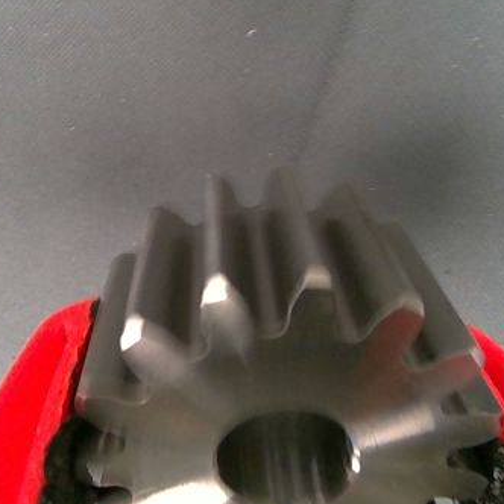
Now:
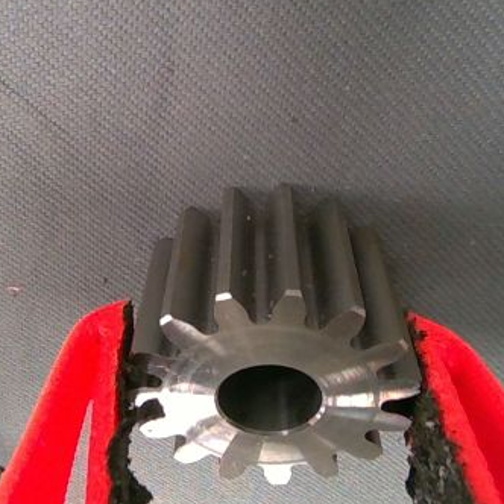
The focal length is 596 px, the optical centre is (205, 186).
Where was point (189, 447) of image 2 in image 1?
moved
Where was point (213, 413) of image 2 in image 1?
moved
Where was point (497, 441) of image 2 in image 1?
on the gripper
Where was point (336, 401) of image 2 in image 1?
moved
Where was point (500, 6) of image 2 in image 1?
out of view
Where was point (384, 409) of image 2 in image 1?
on the gripper
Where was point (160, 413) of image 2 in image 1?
on the gripper
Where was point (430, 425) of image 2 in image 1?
on the gripper
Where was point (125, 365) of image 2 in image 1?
on the gripper
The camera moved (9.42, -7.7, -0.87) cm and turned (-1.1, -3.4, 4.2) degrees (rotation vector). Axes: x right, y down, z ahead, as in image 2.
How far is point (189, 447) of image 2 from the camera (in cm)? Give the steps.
Match in image 1: it moved, so can't triangulate
Depth by eye ≈ 8.7 cm
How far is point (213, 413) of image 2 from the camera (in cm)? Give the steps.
Match in image 1: it moved, so can't triangulate
Depth by eye ≈ 8.3 cm
